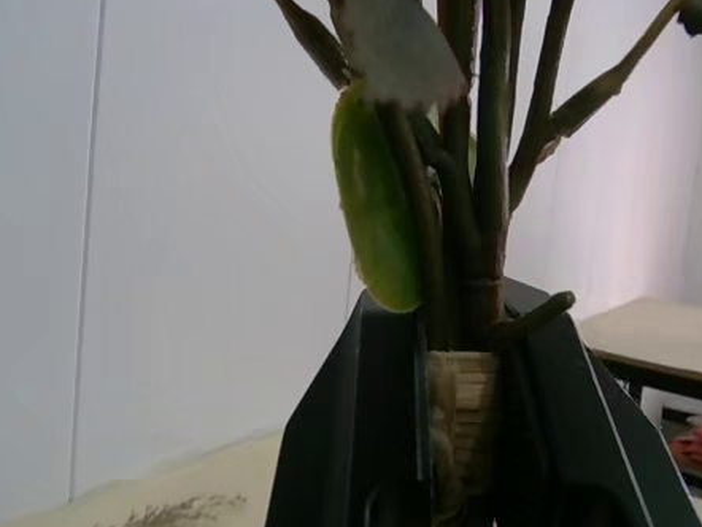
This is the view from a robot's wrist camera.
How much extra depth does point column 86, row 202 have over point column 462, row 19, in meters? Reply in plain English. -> Point column 86, row 202 is more remote from the camera than point column 462, row 19 by 0.515 metres.
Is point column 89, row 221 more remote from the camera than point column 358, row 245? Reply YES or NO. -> YES
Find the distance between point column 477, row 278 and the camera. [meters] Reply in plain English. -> The camera depth at point column 477, row 278 is 0.077 metres.
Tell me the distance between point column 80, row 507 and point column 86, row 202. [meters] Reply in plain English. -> The direct distance between point column 80, row 507 and point column 86, row 202 works out to 0.268 metres.
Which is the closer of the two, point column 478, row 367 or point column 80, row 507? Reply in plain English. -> Comparing point column 478, row 367 with point column 80, row 507, the nearer to the camera is point column 478, row 367.
